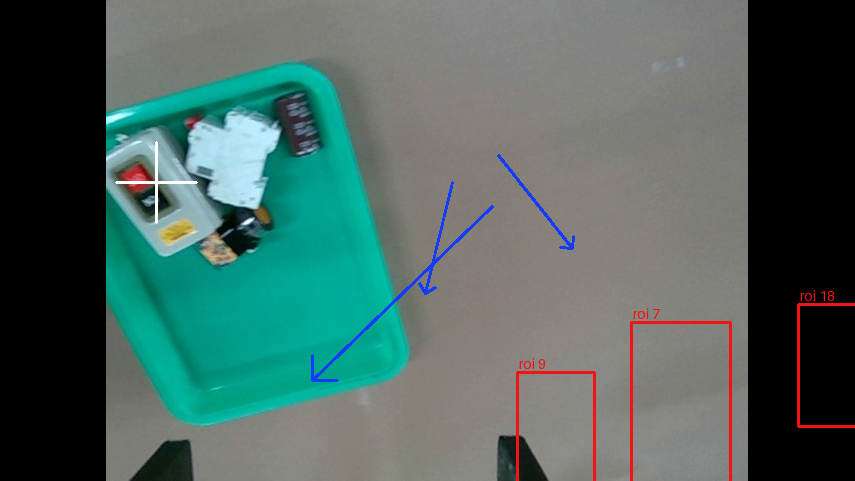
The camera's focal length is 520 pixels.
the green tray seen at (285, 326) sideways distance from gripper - 92 mm to the left.
